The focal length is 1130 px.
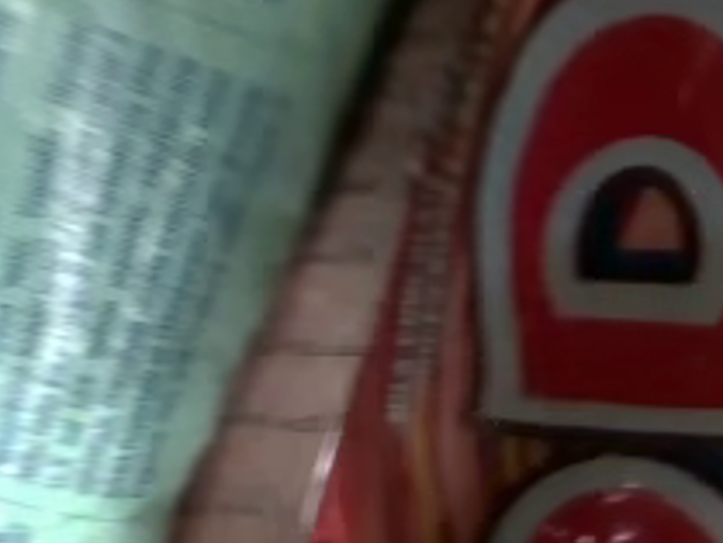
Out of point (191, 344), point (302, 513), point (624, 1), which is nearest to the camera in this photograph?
point (624, 1)

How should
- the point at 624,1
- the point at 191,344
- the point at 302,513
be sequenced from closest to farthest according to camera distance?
the point at 624,1 < the point at 191,344 < the point at 302,513

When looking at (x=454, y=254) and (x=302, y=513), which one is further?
(x=302, y=513)

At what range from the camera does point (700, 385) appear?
73 mm

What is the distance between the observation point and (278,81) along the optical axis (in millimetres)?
81

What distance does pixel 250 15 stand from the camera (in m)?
0.078

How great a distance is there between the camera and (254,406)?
112mm

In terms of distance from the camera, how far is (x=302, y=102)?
0.275 feet

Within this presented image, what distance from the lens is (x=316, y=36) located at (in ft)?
0.265

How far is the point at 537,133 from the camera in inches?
2.90

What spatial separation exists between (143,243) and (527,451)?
0.106ft

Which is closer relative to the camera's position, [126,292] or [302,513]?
[126,292]

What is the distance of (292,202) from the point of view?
91 millimetres

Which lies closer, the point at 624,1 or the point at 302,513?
the point at 624,1

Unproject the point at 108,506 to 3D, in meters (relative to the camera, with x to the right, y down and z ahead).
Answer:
(-0.022, 0.021, 0.098)

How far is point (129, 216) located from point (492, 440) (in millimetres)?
31

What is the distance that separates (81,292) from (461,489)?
0.106ft

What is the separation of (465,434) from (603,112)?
0.024m

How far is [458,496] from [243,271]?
0.083ft

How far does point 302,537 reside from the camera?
0.379 ft

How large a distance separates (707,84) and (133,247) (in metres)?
0.042

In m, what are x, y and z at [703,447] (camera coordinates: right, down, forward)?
(0.023, 0.012, 0.074)

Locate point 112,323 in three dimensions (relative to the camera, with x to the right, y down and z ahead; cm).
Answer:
(-1.9, 0.4, 8.8)
